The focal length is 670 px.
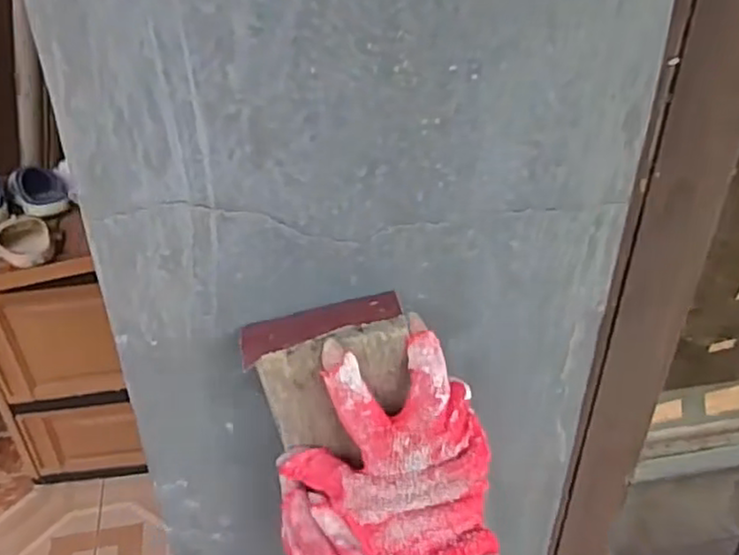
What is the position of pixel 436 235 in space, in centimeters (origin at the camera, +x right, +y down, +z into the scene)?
(4.1, -2.5, 41.5)

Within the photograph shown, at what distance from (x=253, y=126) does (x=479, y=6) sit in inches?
5.16

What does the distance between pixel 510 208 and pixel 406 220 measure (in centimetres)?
6.4

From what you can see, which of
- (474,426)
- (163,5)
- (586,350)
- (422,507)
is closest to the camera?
(163,5)

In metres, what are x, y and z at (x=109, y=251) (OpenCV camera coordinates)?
(-0.150, -0.014, 0.388)

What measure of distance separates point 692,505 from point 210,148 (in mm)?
1574

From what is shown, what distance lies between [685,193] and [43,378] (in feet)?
4.29

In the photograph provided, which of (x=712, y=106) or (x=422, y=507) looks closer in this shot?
(x=422, y=507)

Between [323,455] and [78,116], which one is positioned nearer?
[78,116]

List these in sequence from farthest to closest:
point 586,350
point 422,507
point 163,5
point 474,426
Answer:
point 586,350 > point 474,426 > point 422,507 > point 163,5

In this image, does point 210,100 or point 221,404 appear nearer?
point 210,100

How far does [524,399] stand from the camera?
495 mm

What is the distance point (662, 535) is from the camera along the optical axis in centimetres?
161.8

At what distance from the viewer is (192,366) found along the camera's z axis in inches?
17.14

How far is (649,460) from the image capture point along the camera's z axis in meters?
0.64

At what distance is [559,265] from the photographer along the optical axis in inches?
17.30

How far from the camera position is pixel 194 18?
339 mm

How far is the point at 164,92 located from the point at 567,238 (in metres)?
0.25

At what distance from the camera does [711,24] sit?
0.42 meters

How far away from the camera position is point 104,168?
0.36 metres

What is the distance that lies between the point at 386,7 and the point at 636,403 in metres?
0.40

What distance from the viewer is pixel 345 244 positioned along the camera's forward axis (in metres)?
0.41

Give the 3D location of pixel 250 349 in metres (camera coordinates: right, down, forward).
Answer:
(-0.070, 0.043, 0.394)
